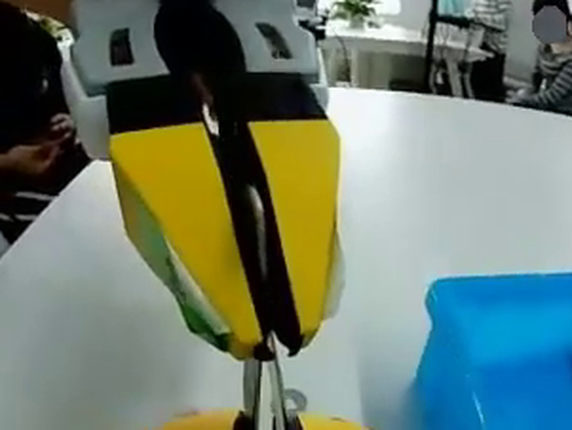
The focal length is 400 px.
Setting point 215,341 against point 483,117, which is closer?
point 215,341

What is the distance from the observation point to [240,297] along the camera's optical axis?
6.4cm

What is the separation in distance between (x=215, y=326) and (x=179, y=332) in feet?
0.48

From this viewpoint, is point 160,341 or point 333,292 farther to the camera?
point 160,341

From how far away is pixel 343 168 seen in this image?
38.3 cm

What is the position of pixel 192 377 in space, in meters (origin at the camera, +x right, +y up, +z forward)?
(-0.043, -0.075, 0.172)

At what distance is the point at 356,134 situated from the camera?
0.47 m

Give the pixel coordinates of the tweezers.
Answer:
(266,413)

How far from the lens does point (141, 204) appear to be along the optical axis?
2.79 inches

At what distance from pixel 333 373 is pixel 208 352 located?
0.06 meters

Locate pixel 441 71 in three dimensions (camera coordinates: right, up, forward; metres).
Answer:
(0.901, 0.833, 2.096)

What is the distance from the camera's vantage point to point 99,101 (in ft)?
0.29

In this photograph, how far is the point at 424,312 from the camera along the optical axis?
8.37 inches

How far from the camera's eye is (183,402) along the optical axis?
16.0cm

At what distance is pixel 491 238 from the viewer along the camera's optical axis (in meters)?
0.28

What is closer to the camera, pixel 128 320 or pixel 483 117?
pixel 128 320

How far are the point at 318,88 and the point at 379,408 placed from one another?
0.13 m

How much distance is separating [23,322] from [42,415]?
7.2 centimetres
